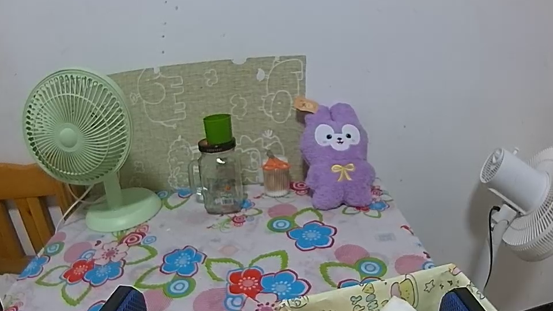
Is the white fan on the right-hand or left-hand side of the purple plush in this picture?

right

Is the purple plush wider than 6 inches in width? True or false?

false

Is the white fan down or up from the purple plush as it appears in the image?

down

